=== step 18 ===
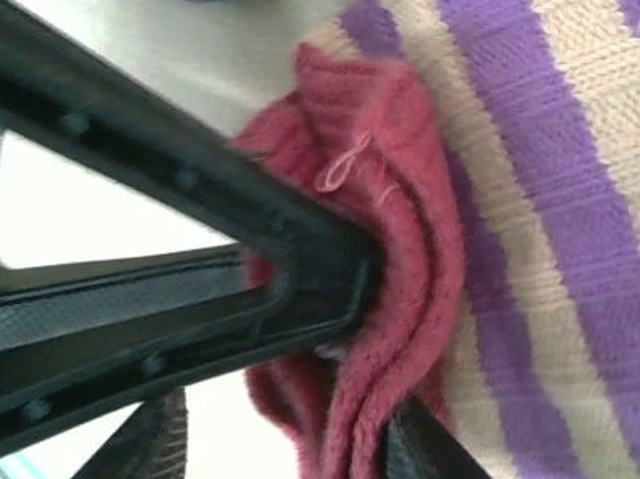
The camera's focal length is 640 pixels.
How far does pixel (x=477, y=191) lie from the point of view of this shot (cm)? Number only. 10.3
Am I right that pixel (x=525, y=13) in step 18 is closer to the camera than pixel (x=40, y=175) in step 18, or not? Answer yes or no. Yes.
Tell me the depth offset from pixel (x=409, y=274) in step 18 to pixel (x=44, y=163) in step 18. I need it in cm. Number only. 10.0
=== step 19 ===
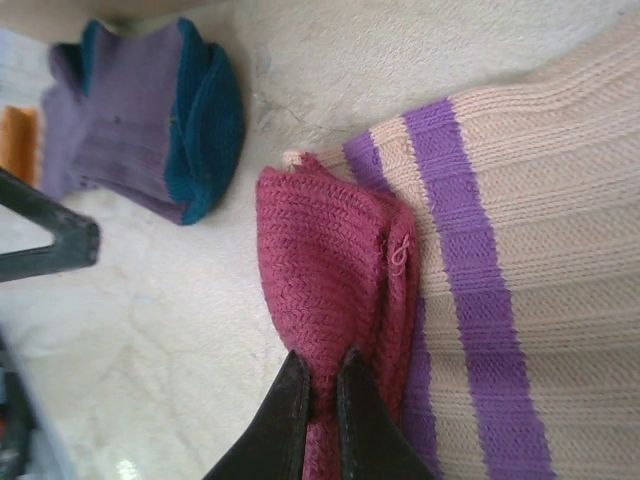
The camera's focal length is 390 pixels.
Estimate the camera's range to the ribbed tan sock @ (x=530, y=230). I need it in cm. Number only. 8.5
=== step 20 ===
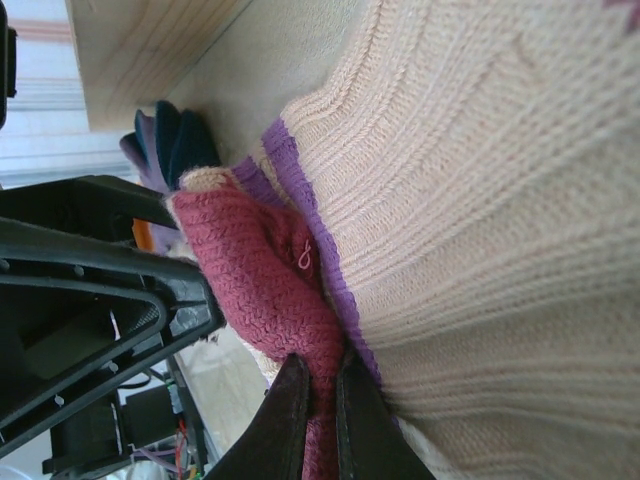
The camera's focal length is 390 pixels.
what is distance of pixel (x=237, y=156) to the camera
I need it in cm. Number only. 15.8
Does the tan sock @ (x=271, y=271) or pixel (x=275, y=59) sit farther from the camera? pixel (x=275, y=59)
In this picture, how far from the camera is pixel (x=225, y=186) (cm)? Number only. 9.2
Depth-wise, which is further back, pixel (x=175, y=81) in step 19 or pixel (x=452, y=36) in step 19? pixel (x=175, y=81) in step 19
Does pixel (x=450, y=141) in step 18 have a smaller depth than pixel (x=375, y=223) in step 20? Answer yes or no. No.
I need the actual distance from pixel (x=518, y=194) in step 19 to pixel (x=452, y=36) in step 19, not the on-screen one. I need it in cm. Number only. 4.4
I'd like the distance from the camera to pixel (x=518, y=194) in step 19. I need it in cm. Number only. 8.7
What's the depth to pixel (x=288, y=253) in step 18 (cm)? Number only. 8.6
